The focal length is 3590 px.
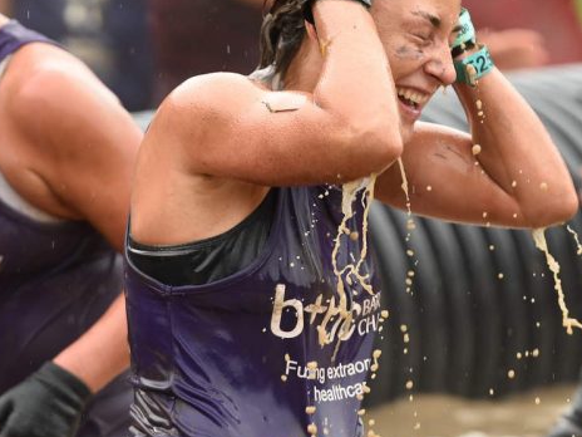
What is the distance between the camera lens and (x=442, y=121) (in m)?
13.4

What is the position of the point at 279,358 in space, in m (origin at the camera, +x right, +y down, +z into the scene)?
(-0.02, 0.27, 6.93)

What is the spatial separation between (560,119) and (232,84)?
25.0 feet

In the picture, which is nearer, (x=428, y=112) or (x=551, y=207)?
(x=551, y=207)

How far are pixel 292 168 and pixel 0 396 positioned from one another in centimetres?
210

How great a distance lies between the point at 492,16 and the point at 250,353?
9.12 m

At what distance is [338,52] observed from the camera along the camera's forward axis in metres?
6.63

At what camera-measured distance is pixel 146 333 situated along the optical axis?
22.9 ft

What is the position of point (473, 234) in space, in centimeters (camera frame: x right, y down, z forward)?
(67, 6, 1308)

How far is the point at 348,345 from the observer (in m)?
7.14

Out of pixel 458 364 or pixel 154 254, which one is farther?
pixel 458 364

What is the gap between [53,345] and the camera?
28.0 ft

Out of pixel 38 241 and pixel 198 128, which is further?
pixel 38 241

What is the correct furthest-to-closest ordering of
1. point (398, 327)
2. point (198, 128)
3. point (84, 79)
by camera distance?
point (398, 327) > point (84, 79) > point (198, 128)

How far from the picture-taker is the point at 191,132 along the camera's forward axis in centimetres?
672

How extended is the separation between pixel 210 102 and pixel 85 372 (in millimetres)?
1501

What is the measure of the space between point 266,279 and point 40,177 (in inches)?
58.4

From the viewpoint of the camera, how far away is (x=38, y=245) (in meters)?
8.34

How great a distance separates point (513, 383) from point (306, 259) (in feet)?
21.7

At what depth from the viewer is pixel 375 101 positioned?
6.60 meters

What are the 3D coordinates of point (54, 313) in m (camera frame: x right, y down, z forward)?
(-0.56, 0.23, 8.55)

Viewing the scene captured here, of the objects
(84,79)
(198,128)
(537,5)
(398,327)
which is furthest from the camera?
(537,5)

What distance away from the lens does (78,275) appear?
28.1ft
